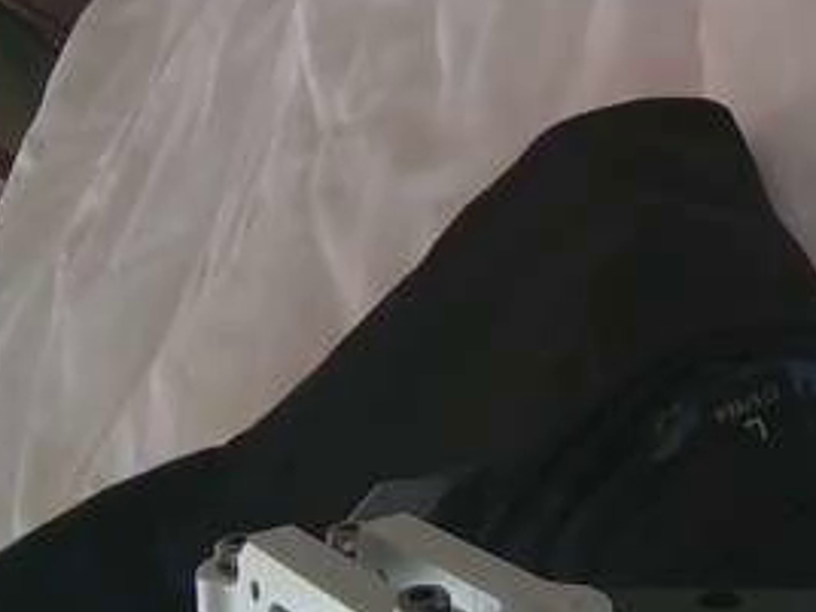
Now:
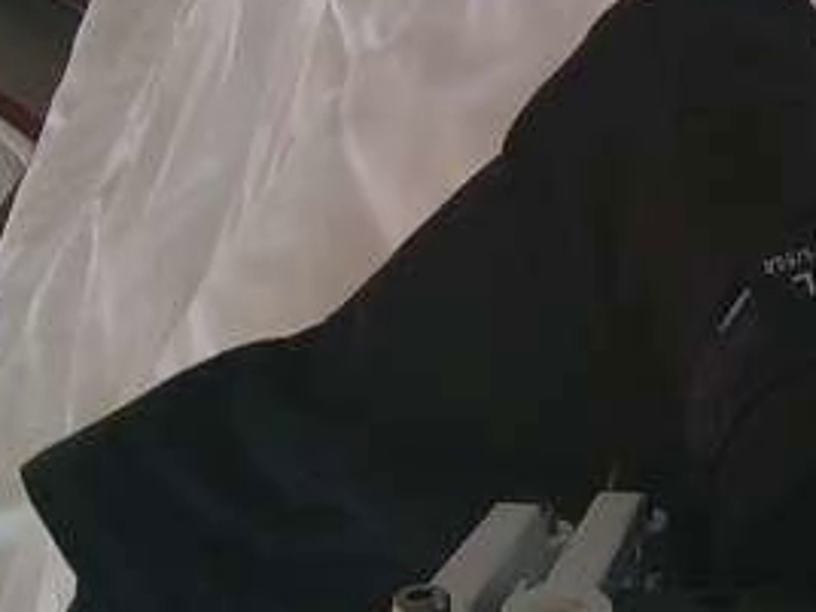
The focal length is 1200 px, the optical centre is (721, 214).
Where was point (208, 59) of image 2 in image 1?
[182, 116]
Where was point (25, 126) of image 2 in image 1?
out of view
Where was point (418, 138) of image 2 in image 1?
[383, 220]
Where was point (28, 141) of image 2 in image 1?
out of view
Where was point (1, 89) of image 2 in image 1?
out of view
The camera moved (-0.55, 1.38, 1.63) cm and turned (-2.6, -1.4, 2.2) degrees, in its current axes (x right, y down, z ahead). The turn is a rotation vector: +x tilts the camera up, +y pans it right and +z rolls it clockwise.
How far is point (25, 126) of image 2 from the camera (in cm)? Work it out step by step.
Same point in image 1: out of view, so can't triangulate
Depth ≈ 280.3 cm
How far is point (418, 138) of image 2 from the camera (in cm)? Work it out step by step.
Same point in image 1: (383, 220)
Lens distortion: small
Corrected for the turn = (383, 220) rotated by (2.6, 1.4, -2.2) degrees = (414, 178)
Shift in y = 178 - 138 = 40 px
Pixels from centre = 178 - 214 = -36 px
Depth = (focal length · move down - pixels from centre · move ahead) / shift = (1200 · 1.38 - (-36) · 1.63) / 40 = (1656 - (-58.68)) / 40 = 1714.68 / 40 = 42.9 cm
